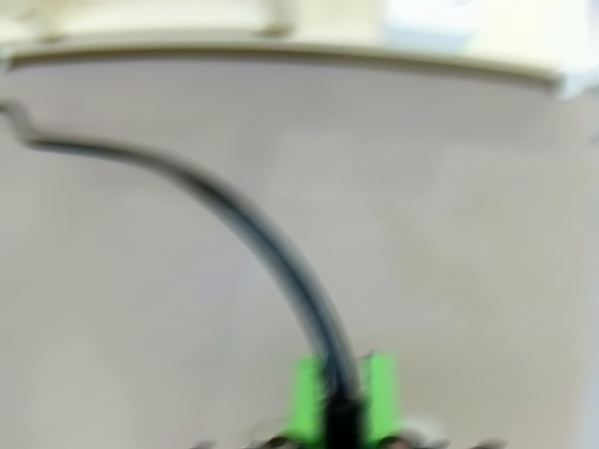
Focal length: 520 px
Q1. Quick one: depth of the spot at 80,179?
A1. approx. 44.0 cm

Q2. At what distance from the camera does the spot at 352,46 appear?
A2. approx. 38.9 cm

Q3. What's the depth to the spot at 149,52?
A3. approx. 44.8 cm

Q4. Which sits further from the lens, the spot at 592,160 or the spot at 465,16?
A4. the spot at 592,160

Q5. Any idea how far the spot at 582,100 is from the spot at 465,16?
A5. approx. 16.3 cm

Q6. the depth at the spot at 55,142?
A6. approx. 44.1 cm

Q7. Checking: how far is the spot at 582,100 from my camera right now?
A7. approx. 41.8 cm

